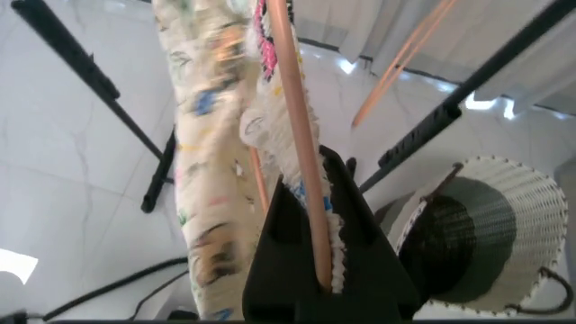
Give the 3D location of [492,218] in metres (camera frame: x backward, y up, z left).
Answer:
(-0.935, -0.182, -0.668)

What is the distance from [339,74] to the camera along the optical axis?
1355 mm

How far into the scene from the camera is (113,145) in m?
1.153

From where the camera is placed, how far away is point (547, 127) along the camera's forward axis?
133.6cm

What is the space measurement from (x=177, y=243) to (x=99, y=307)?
31.1 cm

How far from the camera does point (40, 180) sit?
1.082 m

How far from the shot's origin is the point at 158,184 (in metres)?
1.094

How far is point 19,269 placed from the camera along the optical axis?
975 mm

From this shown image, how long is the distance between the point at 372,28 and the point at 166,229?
112.9cm

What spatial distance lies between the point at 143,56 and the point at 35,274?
0.941 meters

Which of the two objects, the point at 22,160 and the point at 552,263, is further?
the point at 22,160

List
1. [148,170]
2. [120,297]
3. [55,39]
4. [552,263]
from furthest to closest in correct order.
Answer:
[148,170], [120,297], [552,263], [55,39]

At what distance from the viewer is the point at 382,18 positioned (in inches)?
44.90

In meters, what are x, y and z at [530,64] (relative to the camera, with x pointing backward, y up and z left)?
(-1.122, 0.381, -0.952)

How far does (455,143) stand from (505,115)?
308 millimetres

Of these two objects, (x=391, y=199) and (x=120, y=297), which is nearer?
(x=120, y=297)

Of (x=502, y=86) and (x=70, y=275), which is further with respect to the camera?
(x=502, y=86)

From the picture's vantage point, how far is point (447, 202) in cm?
104.3

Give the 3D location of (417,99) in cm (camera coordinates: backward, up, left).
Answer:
(-133.8, 28.8, -60.2)

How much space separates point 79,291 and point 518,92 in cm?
191.0

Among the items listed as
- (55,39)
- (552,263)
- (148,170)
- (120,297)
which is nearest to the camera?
(55,39)

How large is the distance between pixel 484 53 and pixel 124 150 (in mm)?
1500

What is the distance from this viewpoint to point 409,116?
51.47 inches
